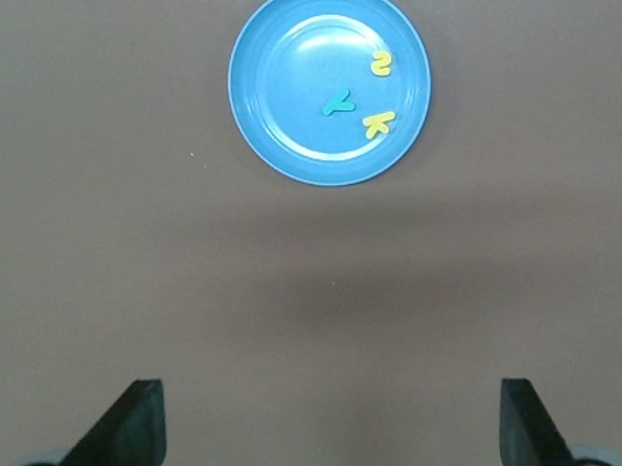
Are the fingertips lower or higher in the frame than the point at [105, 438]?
higher

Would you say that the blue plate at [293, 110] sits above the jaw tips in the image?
yes

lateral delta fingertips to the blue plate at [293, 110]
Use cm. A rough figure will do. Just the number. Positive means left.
7

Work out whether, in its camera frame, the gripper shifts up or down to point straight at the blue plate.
up

